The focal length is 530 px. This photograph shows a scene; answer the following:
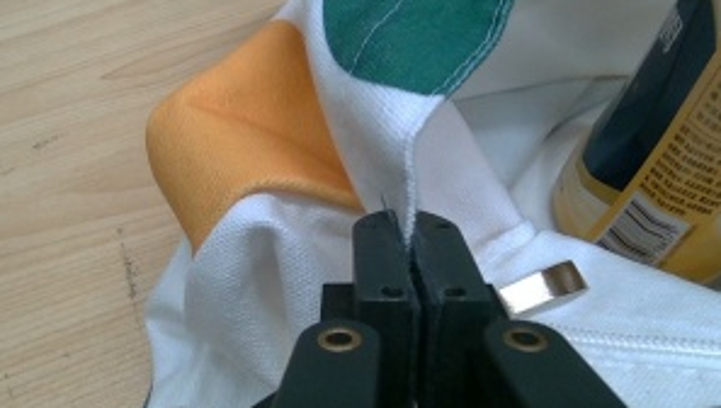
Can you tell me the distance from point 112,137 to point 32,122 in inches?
1.47

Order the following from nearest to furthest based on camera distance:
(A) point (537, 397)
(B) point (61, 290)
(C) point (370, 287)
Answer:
1. (A) point (537, 397)
2. (C) point (370, 287)
3. (B) point (61, 290)

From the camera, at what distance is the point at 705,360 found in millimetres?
86

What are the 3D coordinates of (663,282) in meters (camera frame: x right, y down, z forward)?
(0.066, 0.017, 0.115)

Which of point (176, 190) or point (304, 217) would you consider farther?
point (176, 190)

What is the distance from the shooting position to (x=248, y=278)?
0.359ft

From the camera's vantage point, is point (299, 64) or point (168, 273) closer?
point (299, 64)

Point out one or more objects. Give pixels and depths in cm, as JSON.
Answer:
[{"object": "orange cloth panel", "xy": [246, 137], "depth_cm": 13.5}]

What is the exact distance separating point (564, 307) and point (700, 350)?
0.078ft

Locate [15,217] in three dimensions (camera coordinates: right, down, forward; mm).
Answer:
(-129, 5, 192)

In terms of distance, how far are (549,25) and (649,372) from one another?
0.16m

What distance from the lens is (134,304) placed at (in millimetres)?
173

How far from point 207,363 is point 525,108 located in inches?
5.74

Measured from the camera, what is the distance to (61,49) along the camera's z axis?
0.24 m

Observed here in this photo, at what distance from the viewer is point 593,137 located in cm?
16.0

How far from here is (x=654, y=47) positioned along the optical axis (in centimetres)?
13.0

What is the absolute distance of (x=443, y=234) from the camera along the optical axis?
98 mm

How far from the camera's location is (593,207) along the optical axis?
161mm
